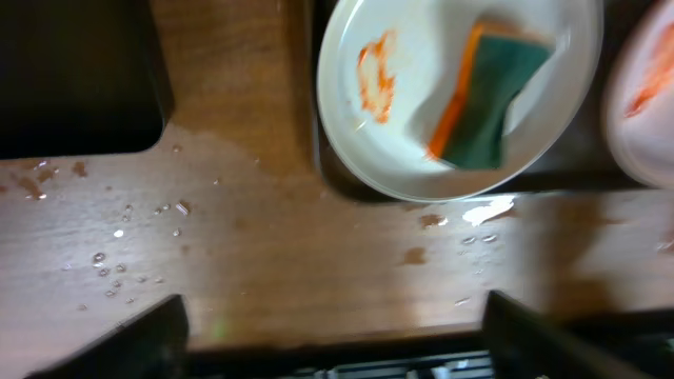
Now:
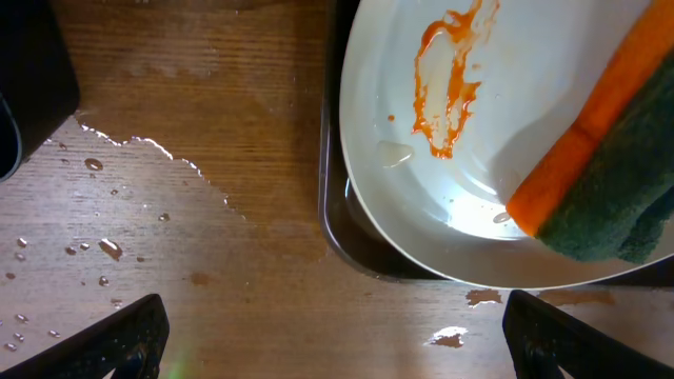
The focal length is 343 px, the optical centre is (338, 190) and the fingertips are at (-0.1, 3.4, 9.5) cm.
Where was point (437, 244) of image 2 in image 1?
[390, 177]
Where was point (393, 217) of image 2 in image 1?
[360, 163]
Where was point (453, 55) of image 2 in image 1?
[377, 64]
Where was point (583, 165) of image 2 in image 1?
[457, 116]
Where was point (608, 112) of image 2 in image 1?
[464, 85]
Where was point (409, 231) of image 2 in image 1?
[372, 170]
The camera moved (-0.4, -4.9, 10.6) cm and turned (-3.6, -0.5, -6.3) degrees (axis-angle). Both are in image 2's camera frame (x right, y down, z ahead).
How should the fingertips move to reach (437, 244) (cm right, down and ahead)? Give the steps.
Same point in image 1: (390, 177)
Lens distortion: small
Without the rotation = (390, 177) rotated by (3.6, 0.5, 6.3) degrees = (396, 161)
Parallax in y = 161 - 244 = -83 px
Pixels from centre = 161 - 190 = -29 px
Depth = (focal length * move down - pixels from centre * move ahead) / parallax = (343 * (-4.9) - (-29) * 10.6) / (-83) = (-1680.7 - (-307.4)) / (-83) = -1373.3 / (-83) = 16.5 cm
Right of the camera = (x - centre x) * depth / focal length = (437 - 338) * 16.5 / 343 = 4.8 cm
Down from the camera = (y - centre y) * depth / focal length = (244 - 190) * 16.5 / 343 = 2.6 cm
From the fingertips = (right, down, depth) - fingertips = (4.8, 2.6, 16.5) - (-0.1, 3.4, 9.5) = (4.9, -0.8, 7.0) cm
Is that point where the fingertips would close? no
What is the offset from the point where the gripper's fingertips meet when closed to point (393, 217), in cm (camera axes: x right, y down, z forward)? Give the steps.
Same point in image 1: (360, 163)
Lens distortion: small
Without the rotation = (360, 163) rotated by (3.6, 0.5, 6.3) degrees = (367, 144)
Parallax in y = 144 - 217 = -73 px
Pixels from centre = 144 - 190 = -46 px
Depth = (focal length * move down - pixels from centre * move ahead) / parallax = (343 * (-4.9) - (-46) * 10.6) / (-73) = (-1680.7 - (-487.6)) / (-73) = -1193.1 / (-73) = 16.3 cm
Right of the camera = (x - centre x) * depth / focal length = (393 - 338) * 16.3 / 343 = 2.6 cm
Down from the camera = (y - centre y) * depth / focal length = (217 - 190) * 16.3 / 343 = 1.3 cm
From the fingertips = (right, down, depth) - fingertips = (2.6, 1.3, 16.3) - (-0.1, 3.4, 9.5) = (2.7, -2.1, 6.8) cm
Is that point where the fingertips would close? no
